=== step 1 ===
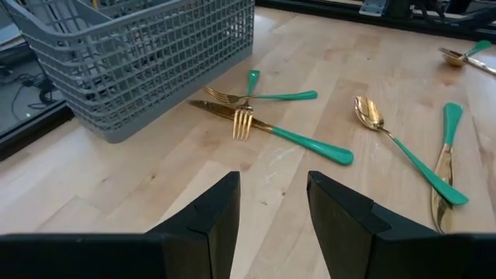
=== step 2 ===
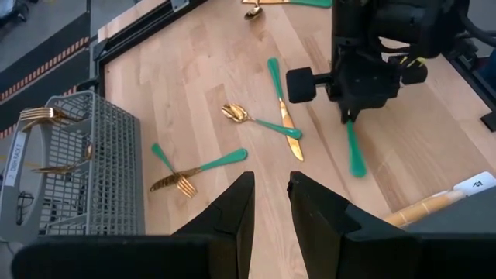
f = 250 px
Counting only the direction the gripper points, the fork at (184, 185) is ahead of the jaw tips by 34.3 centimetres.
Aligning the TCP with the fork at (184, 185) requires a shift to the left.
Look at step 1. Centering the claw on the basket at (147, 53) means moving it 12.7 centimetres left and 5.3 centimetres up.
